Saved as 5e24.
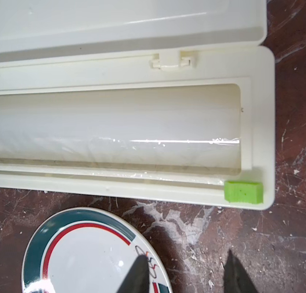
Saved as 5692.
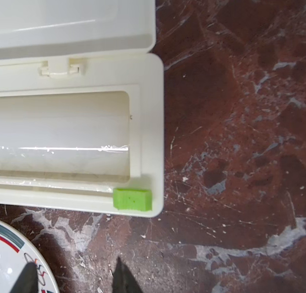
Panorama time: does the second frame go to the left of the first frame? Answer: no
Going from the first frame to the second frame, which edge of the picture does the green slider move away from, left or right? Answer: right
